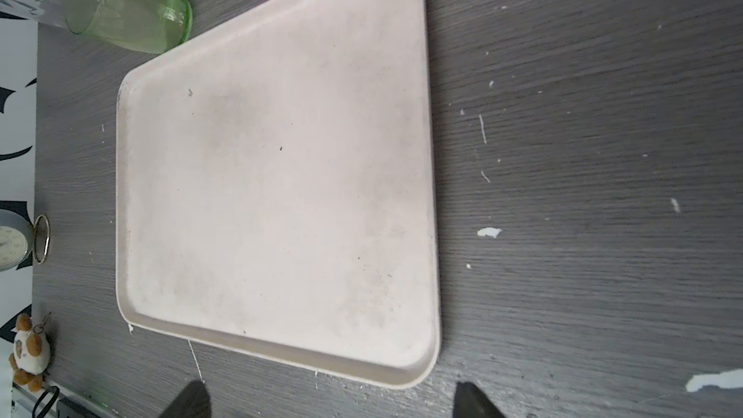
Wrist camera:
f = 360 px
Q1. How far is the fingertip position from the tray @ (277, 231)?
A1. approx. 8.3 inches

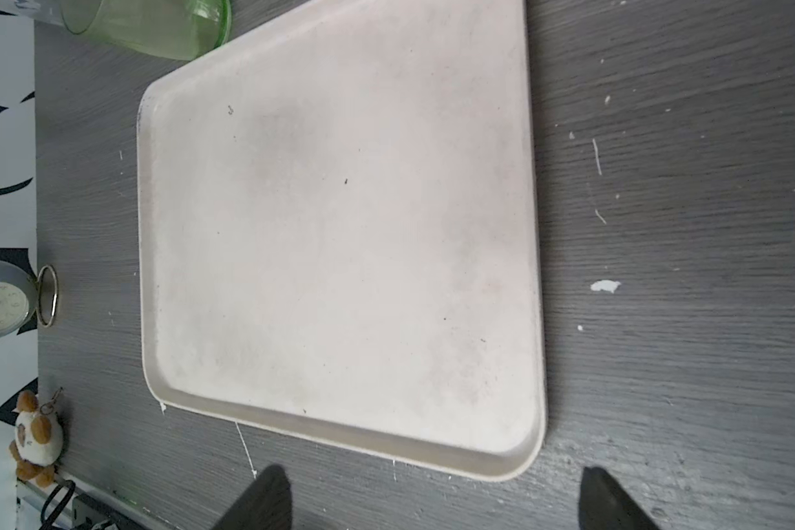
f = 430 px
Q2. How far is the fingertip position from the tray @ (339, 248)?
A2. approx. 8.2 inches

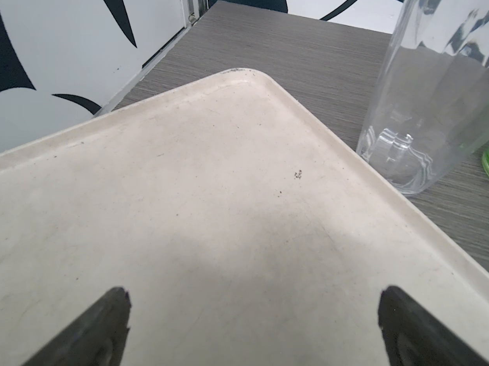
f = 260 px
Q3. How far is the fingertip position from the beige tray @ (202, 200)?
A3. approx. 3.9 inches

